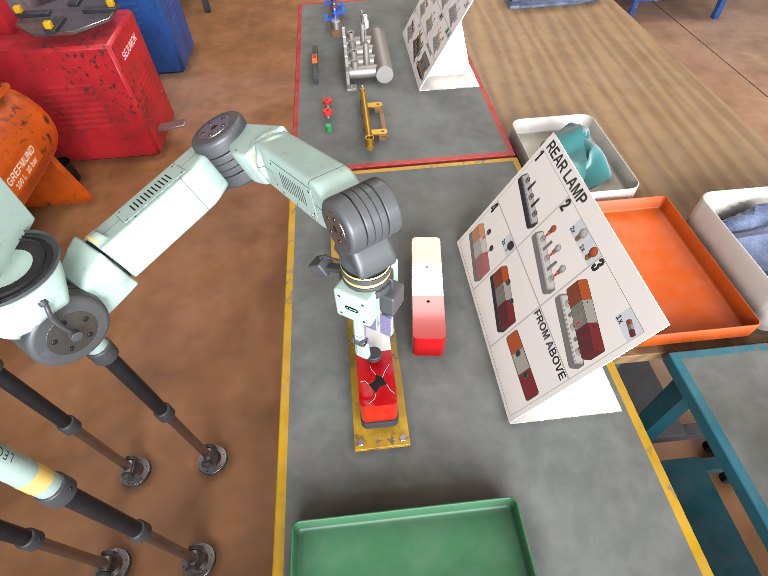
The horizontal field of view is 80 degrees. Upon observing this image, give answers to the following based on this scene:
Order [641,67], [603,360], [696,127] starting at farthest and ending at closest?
[641,67] > [696,127] > [603,360]

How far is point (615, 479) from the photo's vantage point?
70.2 centimetres

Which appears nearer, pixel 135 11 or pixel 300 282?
pixel 300 282

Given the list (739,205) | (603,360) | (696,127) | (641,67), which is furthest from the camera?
(641,67)

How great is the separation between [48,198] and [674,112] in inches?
110.05

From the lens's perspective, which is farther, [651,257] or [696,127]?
[696,127]

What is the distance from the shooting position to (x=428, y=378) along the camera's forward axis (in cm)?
81.8

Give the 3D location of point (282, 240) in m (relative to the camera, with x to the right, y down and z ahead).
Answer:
(-0.487, -0.228, 2.206)

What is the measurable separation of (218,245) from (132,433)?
92.4 cm

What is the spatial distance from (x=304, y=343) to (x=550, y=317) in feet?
1.452

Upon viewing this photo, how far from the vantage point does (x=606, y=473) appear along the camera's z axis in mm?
708

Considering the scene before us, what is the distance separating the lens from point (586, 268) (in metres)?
0.691

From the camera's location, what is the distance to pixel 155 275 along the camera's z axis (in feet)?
6.848

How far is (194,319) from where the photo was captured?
6.320 feet

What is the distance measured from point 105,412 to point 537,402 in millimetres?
1603

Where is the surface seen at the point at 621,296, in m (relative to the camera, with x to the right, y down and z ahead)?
(0.324, 0.012, 0.628)

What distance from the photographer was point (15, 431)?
1.639 metres

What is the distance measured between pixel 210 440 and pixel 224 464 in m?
0.116

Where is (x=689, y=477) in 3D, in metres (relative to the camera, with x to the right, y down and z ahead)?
(0.835, 0.518, 1.257)

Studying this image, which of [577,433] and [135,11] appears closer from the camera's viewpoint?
[577,433]

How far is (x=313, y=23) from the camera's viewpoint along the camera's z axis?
1.792 m

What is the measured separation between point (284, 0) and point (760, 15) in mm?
3921

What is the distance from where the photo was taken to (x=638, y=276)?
2.009 ft
